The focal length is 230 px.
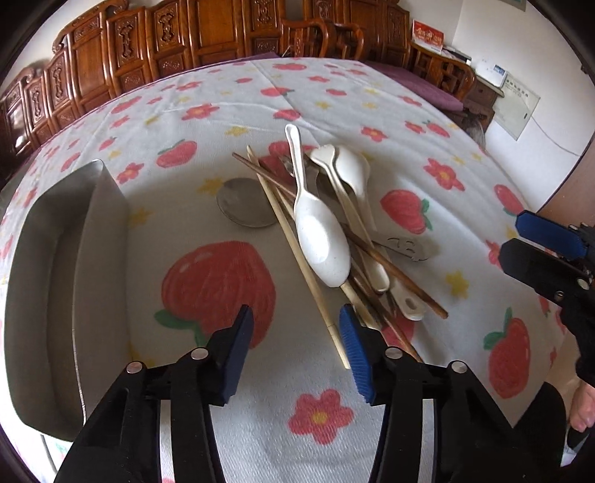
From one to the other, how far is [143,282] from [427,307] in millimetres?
203

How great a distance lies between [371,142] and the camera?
23.3 cm

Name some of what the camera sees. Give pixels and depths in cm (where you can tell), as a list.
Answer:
- metal tray (55, 281)
- metal spoon (243, 203): 17.4 cm

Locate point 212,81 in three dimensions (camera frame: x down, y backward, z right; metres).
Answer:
(-0.342, -0.338, -0.170)

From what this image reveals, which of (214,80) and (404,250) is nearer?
(404,250)

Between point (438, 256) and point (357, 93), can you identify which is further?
point (357, 93)

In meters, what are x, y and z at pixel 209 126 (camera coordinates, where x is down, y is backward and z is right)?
(-0.158, -0.238, -0.109)

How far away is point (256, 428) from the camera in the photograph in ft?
0.32

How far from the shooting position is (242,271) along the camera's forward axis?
0.482 ft

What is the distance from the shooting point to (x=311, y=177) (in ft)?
0.56

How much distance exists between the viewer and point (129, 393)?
0.163 feet

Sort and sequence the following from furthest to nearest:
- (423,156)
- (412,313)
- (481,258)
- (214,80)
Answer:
1. (214,80)
2. (423,156)
3. (481,258)
4. (412,313)

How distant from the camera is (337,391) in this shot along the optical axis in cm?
11.3

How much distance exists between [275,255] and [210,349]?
3.39 inches

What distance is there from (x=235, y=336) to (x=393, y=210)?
159 mm

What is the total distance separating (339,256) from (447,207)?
0.489 ft

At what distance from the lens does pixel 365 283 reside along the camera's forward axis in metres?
0.14

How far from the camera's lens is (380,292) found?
138mm
